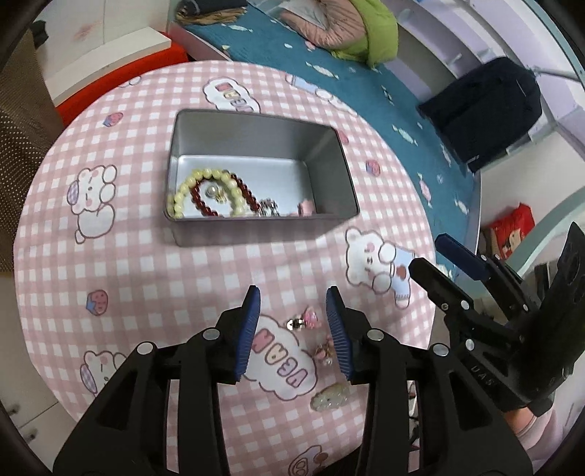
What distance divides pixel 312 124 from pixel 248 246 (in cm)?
12.6

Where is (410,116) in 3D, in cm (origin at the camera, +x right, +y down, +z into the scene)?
(68.2, -68.6, 103.6)

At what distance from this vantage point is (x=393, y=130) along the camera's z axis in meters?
0.886

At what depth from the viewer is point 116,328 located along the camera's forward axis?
133mm

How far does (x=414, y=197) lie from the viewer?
32.4 cm

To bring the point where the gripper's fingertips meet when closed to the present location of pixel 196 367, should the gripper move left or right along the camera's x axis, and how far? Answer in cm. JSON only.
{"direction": "left", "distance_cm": 3.1}

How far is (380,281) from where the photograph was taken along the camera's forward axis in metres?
0.250

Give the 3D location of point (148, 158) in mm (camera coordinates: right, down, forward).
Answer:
(-145, -78, 183)

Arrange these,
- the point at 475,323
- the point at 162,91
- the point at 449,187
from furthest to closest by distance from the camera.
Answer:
the point at 449,187 > the point at 162,91 > the point at 475,323

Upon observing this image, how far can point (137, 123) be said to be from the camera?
0.184 m

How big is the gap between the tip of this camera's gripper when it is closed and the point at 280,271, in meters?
0.077

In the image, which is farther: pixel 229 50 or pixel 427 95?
pixel 427 95

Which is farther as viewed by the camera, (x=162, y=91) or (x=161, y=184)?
(x=162, y=91)

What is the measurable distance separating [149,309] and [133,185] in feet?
0.377

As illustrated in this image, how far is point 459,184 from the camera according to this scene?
103.0cm

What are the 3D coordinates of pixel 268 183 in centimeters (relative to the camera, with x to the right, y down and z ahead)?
(-2.4, -5.3, 22.6)

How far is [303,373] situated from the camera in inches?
7.31

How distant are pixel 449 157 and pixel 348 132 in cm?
125.4

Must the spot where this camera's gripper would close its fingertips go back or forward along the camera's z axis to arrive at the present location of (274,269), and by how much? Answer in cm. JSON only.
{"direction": "forward", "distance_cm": 7.4}

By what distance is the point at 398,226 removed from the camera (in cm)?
28.8

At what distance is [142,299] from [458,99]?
1589 millimetres

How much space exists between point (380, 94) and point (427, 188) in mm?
591

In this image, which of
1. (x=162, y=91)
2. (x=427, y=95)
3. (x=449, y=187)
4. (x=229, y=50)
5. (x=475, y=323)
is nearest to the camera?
(x=475, y=323)

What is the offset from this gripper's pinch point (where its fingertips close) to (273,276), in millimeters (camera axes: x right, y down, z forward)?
(-17, 2, 72)

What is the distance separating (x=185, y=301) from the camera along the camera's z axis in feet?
0.545

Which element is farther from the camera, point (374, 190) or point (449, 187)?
point (449, 187)

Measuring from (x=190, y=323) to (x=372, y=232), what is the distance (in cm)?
22.3
